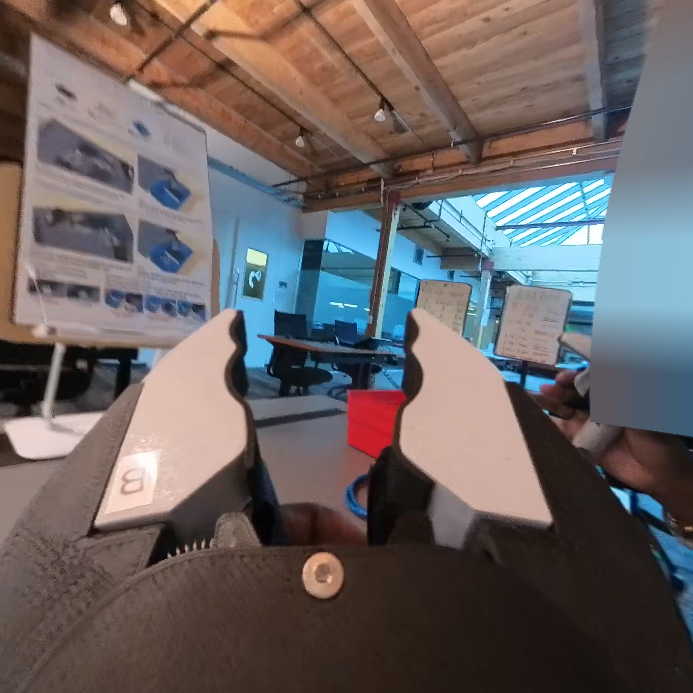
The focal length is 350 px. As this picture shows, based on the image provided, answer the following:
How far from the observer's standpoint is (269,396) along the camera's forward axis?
4.038m

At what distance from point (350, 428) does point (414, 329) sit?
577 millimetres

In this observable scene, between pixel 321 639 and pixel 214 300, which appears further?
pixel 214 300

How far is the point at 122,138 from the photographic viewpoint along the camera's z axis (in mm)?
546

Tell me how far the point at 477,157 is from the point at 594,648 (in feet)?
16.772

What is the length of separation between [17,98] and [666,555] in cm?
775.4

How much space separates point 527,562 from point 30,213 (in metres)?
0.628

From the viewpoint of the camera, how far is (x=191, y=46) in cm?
328.0

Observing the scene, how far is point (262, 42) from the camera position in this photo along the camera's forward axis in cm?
308.1

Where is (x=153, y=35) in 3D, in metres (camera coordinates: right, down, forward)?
(-1.897, -3.039, 3.176)

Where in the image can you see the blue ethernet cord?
[353,500]

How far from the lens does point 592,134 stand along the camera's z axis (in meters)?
3.724

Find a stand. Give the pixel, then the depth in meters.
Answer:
[110,227], 0.512 meters

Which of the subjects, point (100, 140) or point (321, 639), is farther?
point (100, 140)

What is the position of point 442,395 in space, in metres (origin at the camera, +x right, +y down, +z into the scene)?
(0.023, 0.012, 0.088)

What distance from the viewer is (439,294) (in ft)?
5.774

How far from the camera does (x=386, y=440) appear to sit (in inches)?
23.76

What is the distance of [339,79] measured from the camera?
3.519 metres

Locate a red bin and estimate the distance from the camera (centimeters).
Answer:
(372, 419), 62.6 centimeters
